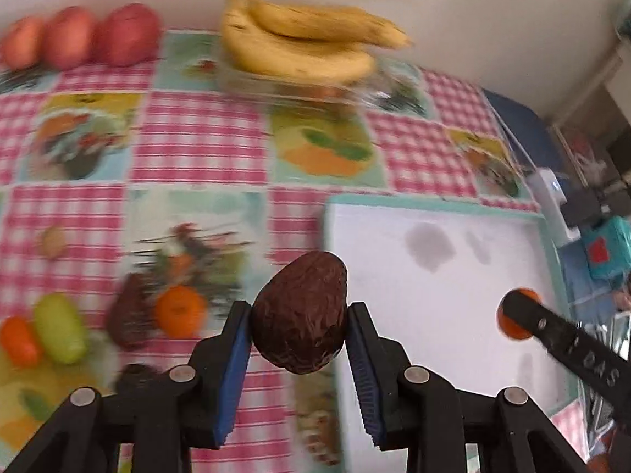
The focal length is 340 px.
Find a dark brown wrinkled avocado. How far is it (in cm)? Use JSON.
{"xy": [299, 321], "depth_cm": 10.7}
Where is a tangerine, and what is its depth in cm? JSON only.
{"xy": [180, 310], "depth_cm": 20.7}
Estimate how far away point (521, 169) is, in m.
0.43
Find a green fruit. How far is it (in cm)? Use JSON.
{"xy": [60, 328], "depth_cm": 17.4}
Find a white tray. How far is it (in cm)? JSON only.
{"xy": [454, 274], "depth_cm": 29.9}
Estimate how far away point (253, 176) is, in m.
0.29
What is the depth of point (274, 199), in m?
0.29
